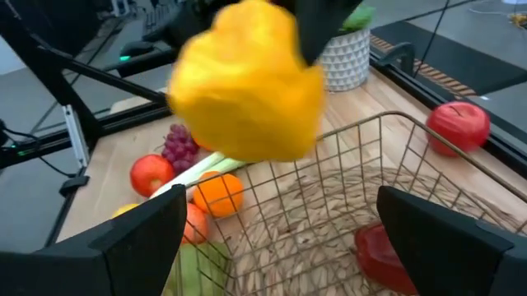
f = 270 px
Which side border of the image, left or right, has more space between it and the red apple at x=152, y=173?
right
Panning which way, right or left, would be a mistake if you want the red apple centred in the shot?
right
